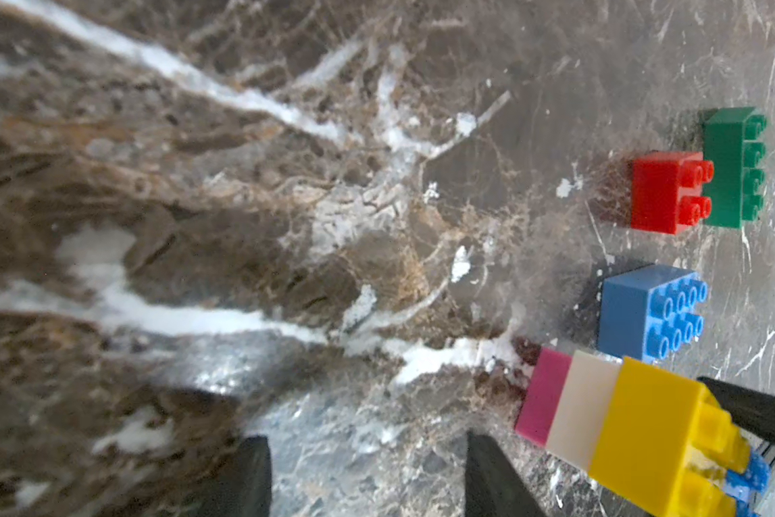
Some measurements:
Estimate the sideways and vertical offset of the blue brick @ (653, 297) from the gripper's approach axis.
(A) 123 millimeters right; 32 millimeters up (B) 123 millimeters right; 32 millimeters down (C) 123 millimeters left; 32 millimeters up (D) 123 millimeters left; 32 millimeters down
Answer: B
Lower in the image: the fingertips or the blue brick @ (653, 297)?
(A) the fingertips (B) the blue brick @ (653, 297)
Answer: A
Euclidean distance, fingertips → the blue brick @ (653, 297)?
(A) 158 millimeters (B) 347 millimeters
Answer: A
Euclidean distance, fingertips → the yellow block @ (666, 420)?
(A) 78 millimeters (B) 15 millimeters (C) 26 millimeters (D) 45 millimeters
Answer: A
